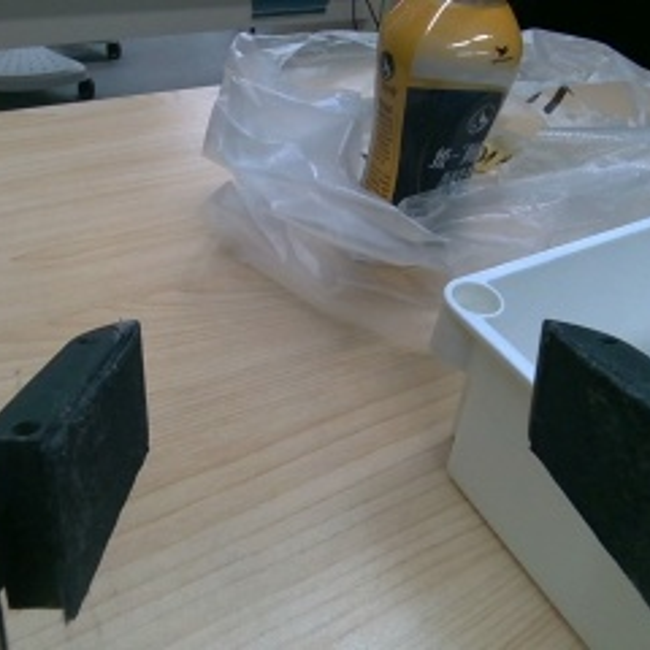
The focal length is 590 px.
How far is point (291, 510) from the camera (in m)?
0.214
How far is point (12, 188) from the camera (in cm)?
35.3
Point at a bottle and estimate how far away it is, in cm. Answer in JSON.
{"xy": [448, 39], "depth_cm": 21.8}
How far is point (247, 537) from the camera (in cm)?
20.5
